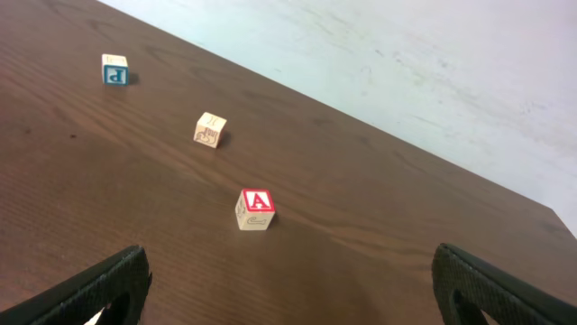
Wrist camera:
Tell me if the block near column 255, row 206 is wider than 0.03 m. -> yep
